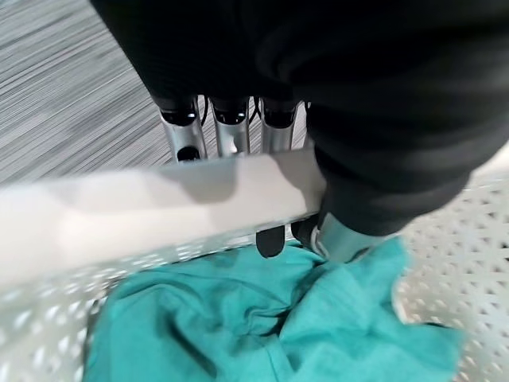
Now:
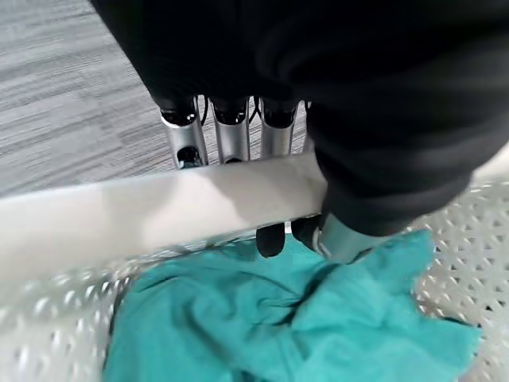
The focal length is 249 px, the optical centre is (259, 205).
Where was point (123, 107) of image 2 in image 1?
hidden
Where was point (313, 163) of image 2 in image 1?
on the gripper
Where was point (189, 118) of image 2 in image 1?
on the gripper
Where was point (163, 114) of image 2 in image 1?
on the gripper
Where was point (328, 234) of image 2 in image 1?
on the gripper
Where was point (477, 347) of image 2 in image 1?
out of view
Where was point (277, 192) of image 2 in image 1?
moved
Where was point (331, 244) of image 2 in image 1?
on the gripper
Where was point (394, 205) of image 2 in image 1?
on the gripper
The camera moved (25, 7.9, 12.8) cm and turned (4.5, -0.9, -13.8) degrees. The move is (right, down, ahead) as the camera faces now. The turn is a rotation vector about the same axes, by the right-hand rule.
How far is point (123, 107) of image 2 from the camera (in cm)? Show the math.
Match in image 1: hidden, so can't triangulate
Estimated depth ≈ 73.9 cm
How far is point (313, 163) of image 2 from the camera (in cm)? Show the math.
Match in image 1: it moves with the camera, so can't triangulate
Estimated depth ≈ 9.0 cm
